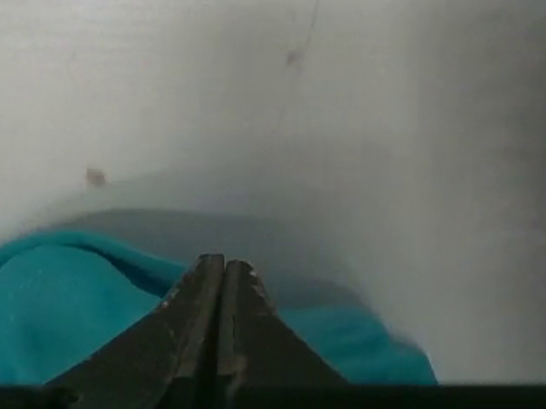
The camera sees the spot at pixel 440,272 at a depth of 0.235 m.
From the spot at pixel 37,195 to the spot at pixel 232,207 it is 0.064 m.
Looking through the camera, the spot at pixel 246,110 is about 0.215 m away.
The spot at pixel 232,207 sits 0.226 m from the camera.
